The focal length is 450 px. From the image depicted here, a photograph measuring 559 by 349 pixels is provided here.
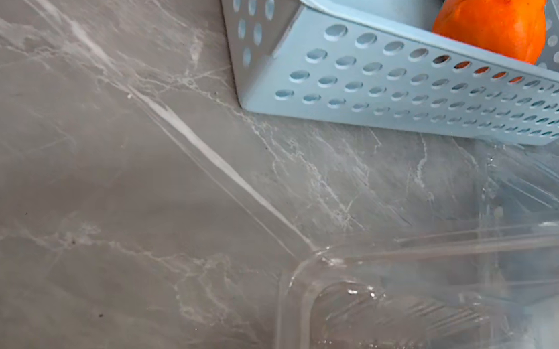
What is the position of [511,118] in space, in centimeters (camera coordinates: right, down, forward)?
(15.6, -3.6, 28.2)

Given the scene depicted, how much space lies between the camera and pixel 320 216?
0.744 feet

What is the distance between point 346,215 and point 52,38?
0.144 metres

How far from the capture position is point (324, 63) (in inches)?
7.79

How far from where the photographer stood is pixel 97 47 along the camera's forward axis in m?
0.214

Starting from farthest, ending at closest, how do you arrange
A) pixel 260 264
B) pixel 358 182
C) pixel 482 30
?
pixel 482 30 → pixel 358 182 → pixel 260 264

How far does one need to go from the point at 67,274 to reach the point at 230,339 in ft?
0.202

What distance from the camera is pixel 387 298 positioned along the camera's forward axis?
0.224 m

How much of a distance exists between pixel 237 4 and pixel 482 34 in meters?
0.157

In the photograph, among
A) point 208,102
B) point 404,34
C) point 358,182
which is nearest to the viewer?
point 404,34

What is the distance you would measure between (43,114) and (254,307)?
10.5 centimetres

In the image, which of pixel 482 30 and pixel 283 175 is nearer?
pixel 283 175

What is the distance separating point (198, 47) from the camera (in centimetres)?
23.6

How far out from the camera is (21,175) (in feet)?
0.596

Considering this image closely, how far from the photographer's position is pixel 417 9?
33.4cm

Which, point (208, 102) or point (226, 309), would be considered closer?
point (226, 309)

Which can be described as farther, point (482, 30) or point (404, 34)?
point (482, 30)

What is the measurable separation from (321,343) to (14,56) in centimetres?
16.1

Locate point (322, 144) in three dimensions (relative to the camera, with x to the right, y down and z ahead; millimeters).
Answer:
(25, -14, 246)

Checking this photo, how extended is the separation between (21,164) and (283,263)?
103 millimetres

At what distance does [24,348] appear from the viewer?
16.0cm

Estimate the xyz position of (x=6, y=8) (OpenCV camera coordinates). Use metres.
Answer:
(-0.101, -0.058, 0.205)

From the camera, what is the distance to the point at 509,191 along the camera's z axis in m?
0.303
